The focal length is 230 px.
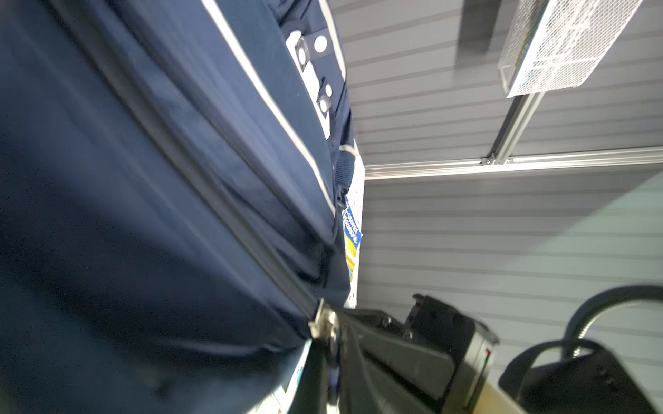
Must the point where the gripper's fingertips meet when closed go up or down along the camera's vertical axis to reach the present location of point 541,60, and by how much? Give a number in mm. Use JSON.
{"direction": "up", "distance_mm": 268}

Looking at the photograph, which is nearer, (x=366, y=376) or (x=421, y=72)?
(x=366, y=376)

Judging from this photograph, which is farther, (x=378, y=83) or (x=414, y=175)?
(x=414, y=175)

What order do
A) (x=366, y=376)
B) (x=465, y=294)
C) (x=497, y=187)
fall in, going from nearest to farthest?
(x=366, y=376), (x=465, y=294), (x=497, y=187)

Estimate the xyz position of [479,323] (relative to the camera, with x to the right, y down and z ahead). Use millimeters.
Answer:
(85, 63, 133)

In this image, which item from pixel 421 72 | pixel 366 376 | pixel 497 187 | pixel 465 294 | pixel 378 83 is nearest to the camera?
pixel 366 376

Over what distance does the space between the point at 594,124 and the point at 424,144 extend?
0.407 metres

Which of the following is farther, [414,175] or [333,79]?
[414,175]

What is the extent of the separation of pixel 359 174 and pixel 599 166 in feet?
2.297

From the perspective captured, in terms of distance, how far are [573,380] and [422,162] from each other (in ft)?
2.525

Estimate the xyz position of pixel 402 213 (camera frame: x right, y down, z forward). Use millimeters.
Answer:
(252, 22, 829)

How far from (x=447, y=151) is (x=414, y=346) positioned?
77.9 cm

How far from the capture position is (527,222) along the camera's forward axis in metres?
0.692

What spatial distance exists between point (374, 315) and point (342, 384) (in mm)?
101

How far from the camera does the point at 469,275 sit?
69.2cm

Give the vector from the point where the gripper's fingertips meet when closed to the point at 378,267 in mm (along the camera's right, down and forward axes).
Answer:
(159, 142, 691)

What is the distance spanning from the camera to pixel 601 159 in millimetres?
672

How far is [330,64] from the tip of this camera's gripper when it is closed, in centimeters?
30.3

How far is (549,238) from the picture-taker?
0.659m

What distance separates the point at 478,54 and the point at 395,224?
49.5 centimetres

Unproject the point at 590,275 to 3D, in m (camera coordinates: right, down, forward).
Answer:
(0.670, 0.167, 0.599)

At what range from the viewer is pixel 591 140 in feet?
2.114

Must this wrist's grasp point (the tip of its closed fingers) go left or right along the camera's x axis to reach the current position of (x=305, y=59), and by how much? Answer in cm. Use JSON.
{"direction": "left", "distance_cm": 2.8}

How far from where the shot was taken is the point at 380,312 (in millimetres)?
162

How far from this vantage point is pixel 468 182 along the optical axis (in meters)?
0.793

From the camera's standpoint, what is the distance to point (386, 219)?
838 millimetres

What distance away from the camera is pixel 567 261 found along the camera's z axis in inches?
24.63
